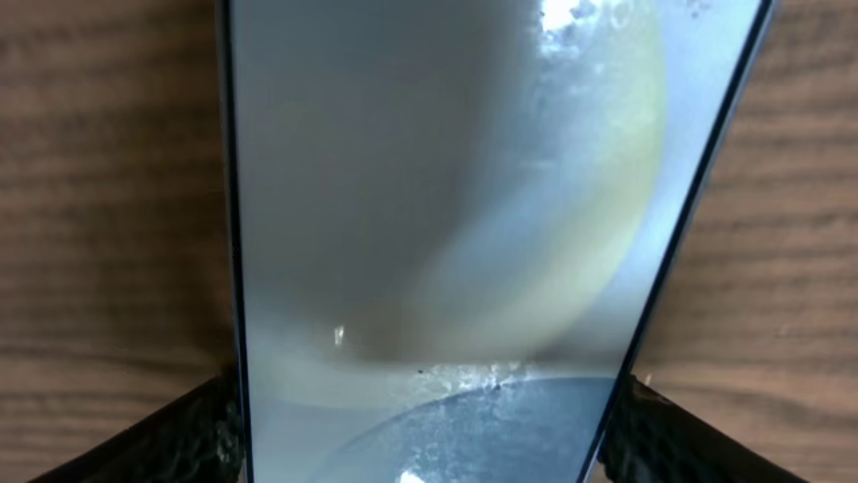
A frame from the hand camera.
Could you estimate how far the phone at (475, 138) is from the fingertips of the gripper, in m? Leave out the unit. 0.057
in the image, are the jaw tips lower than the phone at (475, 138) yes
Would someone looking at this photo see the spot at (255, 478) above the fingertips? no
